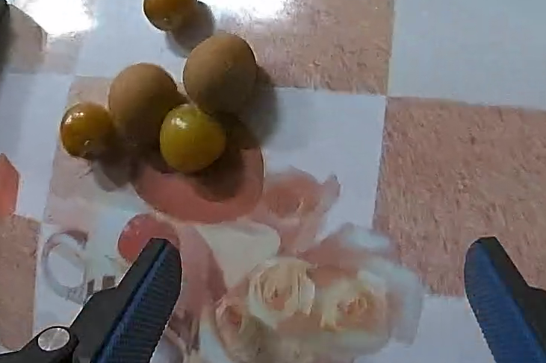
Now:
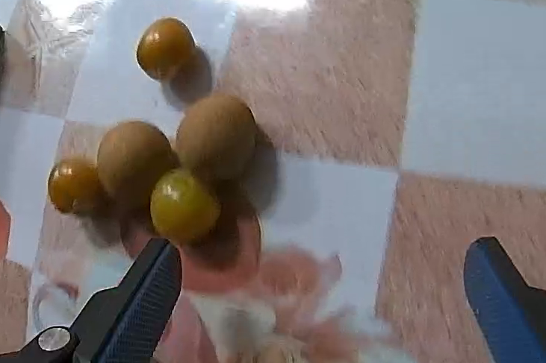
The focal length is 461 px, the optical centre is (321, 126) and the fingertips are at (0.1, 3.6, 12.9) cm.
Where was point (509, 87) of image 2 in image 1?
[484, 21]
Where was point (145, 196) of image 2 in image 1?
[154, 132]
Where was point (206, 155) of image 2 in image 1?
[212, 87]
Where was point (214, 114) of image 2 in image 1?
[219, 49]
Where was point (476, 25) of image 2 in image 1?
out of view
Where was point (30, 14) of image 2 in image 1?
out of view
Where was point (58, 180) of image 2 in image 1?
[71, 123]
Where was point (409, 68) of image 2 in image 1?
[392, 8]
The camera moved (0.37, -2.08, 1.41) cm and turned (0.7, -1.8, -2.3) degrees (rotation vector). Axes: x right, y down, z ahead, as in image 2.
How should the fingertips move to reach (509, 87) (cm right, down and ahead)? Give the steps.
Match in image 1: (484, 21)
Lens distortion: too large to triangulate
Depth ≈ 13.9 cm
Right of the camera ≈ 6.1 cm
Down from the camera ≈ -1.3 cm
From the fingertips = (right, down, depth) − fingertips = (6.1, -1.3, 13.9) − (0.1, 3.6, 12.9) = (6.0, -4.9, 1.0) cm
Between the fingers? no
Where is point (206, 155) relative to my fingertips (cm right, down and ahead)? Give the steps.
Match in image 1: (212, 87)
Lens distortion: small
Without the rotation = (212, 87) rotated by (-0.7, 1.8, 2.3) degrees = (229, 89)
Parallax in y = 89 − 155 = -66 px
Pixels from centre = 89 − 126 = -37 px
Depth = (focal length × move down − pixels from centre × move ahead) / parallax = (461 × (-2.08) − (-37) × 1.41) / (-66) = (-958.88 − (-52.17)) / (-66) = -906.71 / (-66) = 13.7 cm
Right of the camera = (x − centre x) × depth / focal length = (206 − 321) × 13.7 / 461 = -3.4 cm
Down from the camera = (y − centre y) × depth / focal length = (155 − 126) × 13.7 / 461 = 0.9 cm
From the fingertips = (right, down, depth) − fingertips = (-3.4, 0.9, 13.7) − (0.1, 3.6, 12.9) = (-3.5, -2.7, 0.8) cm
Between the fingers? no
